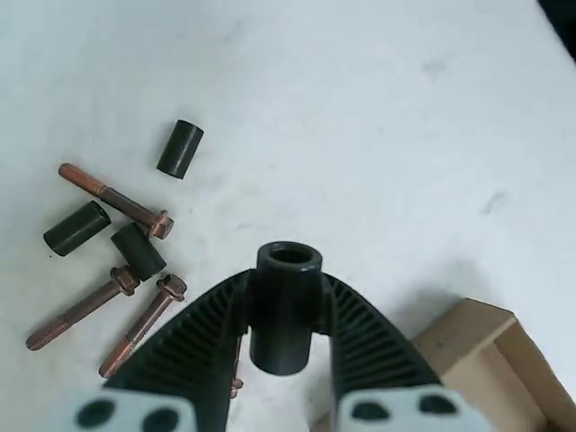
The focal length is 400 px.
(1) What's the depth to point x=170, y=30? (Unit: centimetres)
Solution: 25.6 centimetres
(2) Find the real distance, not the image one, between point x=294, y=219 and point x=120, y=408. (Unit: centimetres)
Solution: 20.9 centimetres
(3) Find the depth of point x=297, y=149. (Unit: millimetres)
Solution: 275 millimetres
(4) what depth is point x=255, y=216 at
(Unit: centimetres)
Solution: 27.2 centimetres
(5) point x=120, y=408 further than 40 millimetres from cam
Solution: yes
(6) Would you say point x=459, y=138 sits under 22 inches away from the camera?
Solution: yes
